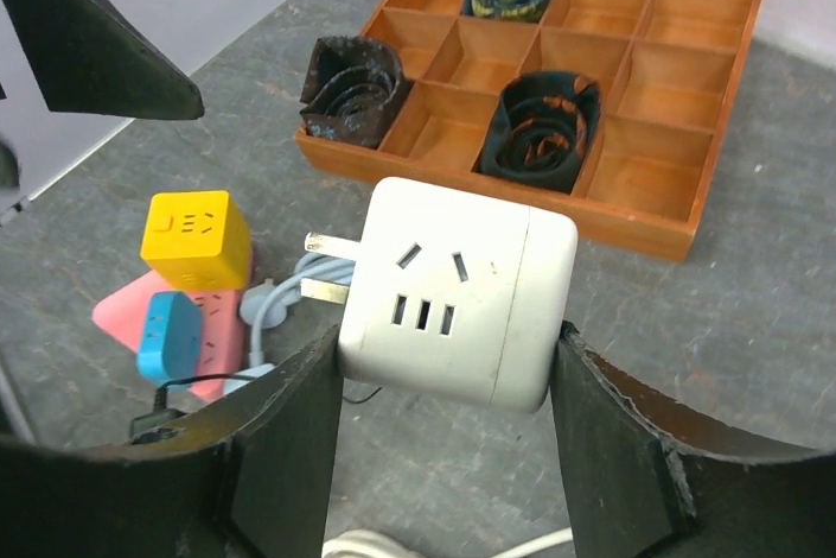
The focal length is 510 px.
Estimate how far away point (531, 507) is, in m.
0.339
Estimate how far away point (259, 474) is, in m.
0.081
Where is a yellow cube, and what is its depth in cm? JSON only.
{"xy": [196, 238], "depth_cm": 38.0}
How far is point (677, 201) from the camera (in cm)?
40.8
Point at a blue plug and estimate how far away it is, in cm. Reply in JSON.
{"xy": [172, 331], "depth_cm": 35.9}
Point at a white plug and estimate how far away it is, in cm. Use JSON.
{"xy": [461, 255], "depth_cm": 13.5}
